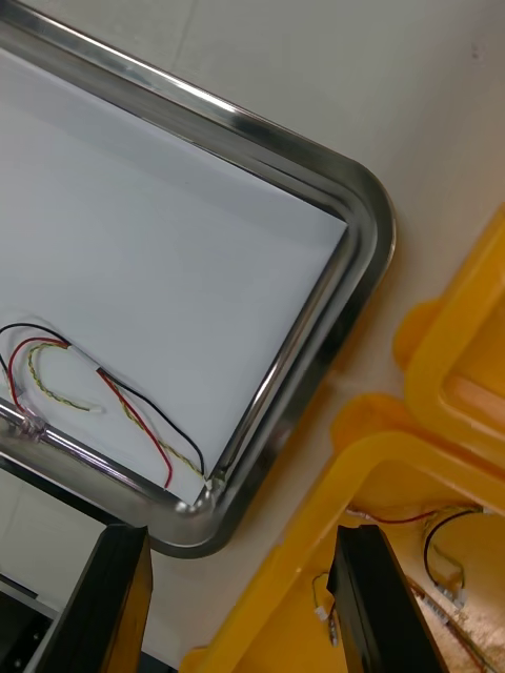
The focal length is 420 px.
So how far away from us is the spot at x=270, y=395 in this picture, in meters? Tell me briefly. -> The camera sees the spot at x=270, y=395 at a depth of 0.250 m.
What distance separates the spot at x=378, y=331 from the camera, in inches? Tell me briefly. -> The depth of the spot at x=378, y=331 is 9.5 in.
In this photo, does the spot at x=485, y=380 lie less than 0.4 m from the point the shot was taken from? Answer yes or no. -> yes
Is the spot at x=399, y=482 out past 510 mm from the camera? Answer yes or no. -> no
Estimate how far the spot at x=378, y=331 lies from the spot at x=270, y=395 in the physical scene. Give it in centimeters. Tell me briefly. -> The spot at x=270, y=395 and the spot at x=378, y=331 are 7.3 cm apart.
